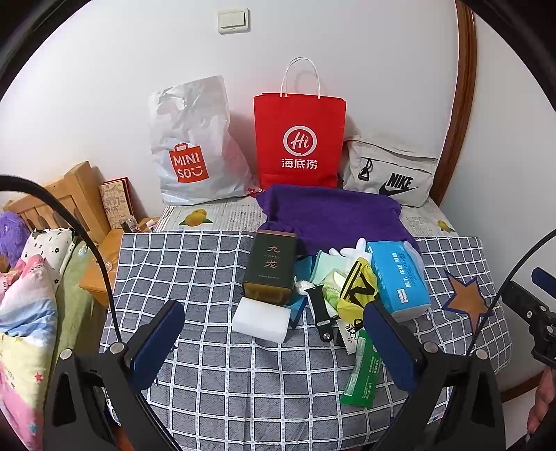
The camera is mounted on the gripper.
Would rotating the camera to the left push the blue tissue pack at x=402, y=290 further from the centre of view?
A: no B: yes
B
Shifting my gaze from the green sachet at x=360, y=390 to the white foam block at x=255, y=318 in this shot, do my eyes move right or left?
A: right B: left
B
If I drag the green sachet at x=360, y=390 straight toward the white foam block at x=255, y=318, which way does it move in the image, left or right?
A: left B: right
A
To set a cup down as far from the blue tissue pack as possible, which side of the image should it go on, right or left?
A: right B: left
B
